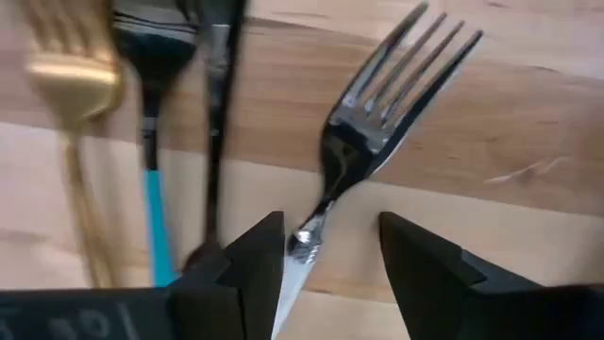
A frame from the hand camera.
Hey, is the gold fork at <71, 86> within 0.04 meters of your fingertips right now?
No.
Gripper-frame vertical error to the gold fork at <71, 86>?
Up by 0.046 meters.
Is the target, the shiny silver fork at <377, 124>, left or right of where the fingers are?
Right.
